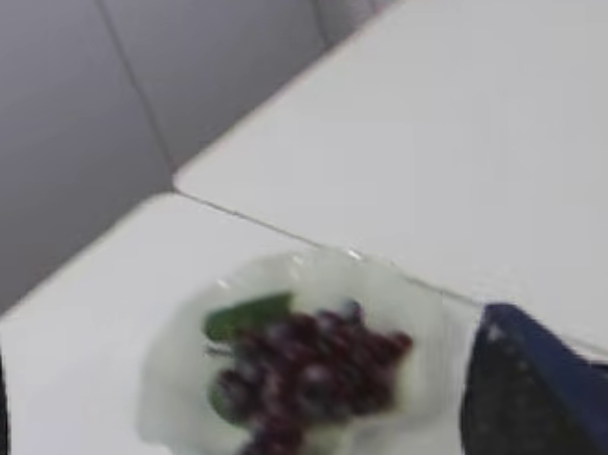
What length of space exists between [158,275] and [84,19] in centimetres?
61.6

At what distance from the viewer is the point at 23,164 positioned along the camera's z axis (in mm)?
1324

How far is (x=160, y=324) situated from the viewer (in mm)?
825

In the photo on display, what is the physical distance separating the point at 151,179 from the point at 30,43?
0.32 meters

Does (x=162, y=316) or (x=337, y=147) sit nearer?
(x=162, y=316)

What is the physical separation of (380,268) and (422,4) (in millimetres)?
572

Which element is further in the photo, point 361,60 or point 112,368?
point 361,60

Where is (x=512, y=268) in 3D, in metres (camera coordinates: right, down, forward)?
(0.164, 0.031, 0.742)

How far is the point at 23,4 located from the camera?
1267 mm

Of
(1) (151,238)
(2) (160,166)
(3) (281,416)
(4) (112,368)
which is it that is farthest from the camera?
(2) (160,166)

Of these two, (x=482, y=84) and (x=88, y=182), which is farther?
(x=88, y=182)

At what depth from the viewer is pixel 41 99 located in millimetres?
1322

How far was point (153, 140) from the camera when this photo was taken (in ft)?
4.88

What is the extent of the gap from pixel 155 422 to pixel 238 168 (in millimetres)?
399

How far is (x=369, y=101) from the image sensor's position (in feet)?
3.37

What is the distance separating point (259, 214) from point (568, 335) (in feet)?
1.13

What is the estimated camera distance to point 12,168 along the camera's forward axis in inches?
51.68

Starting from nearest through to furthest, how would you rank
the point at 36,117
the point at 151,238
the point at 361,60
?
the point at 151,238 → the point at 361,60 → the point at 36,117

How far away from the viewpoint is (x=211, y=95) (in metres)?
1.56

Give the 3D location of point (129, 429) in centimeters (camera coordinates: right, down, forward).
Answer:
(-13.9, 16.0, 73.3)

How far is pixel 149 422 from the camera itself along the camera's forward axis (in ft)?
2.16

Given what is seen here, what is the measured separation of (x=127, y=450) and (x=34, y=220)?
2.361 ft

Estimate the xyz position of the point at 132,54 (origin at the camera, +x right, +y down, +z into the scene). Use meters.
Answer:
(-0.272, -0.275, 1.421)
